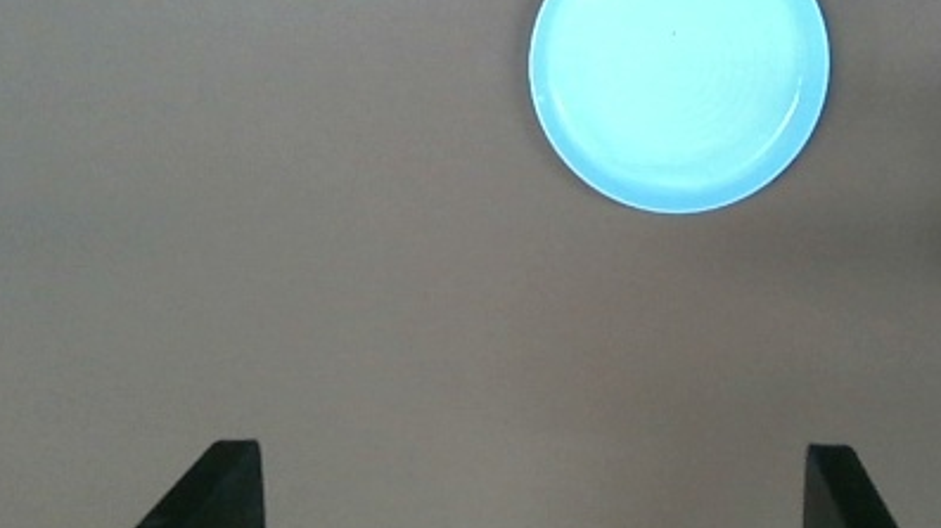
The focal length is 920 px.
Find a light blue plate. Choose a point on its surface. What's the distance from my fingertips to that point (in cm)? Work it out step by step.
Where the fingertips would meet: pixel (532, 497), depth ≈ 16.4 cm
Light blue plate: pixel (683, 60), depth ≈ 58.6 cm
Forward = object depth - fingertip depth = 58.6 - 16.4 = 42.2 cm
Right of the fingertips ≈ 7.0 cm
Down from the fingertips ≈ -11.9 cm
Straight-line distance = sqrt(forward^2 + right^2 + down^2) = sqrt(42.2^2 + 7.0^2 + (-11.9)^2) = 44.4 cm
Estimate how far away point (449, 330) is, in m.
0.63
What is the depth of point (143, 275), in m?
0.63
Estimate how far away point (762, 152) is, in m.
0.59
